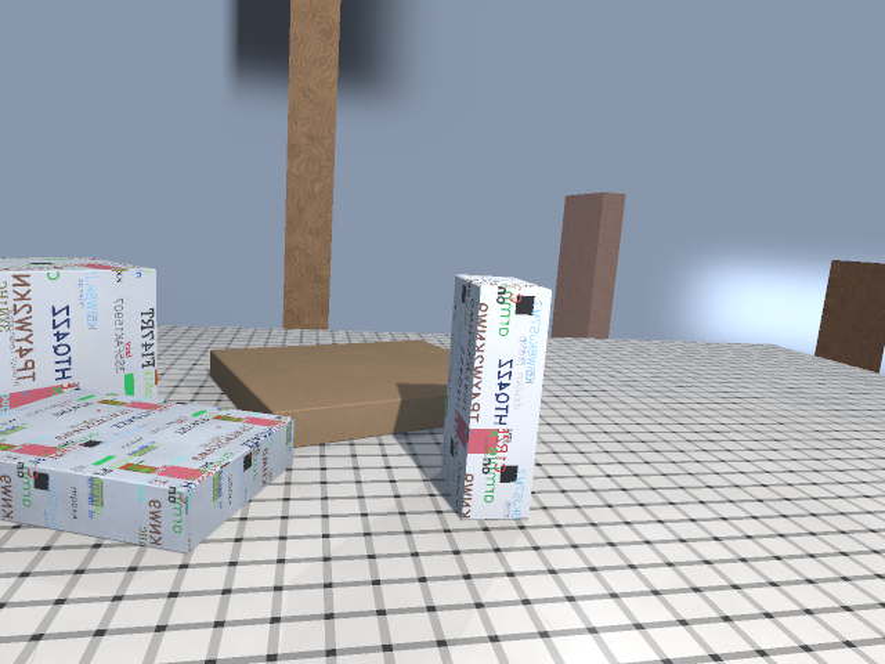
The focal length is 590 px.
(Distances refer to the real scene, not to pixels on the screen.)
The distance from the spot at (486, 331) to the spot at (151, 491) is 153 millimeters.
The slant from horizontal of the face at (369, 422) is 90 deg.
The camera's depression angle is 10 deg.
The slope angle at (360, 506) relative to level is 0 deg.
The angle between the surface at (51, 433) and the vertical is 90 deg.
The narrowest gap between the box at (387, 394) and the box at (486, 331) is 63 millimeters.
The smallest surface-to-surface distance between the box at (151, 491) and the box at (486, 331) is 83 millimeters.
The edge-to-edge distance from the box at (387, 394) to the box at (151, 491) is 13 millimeters.
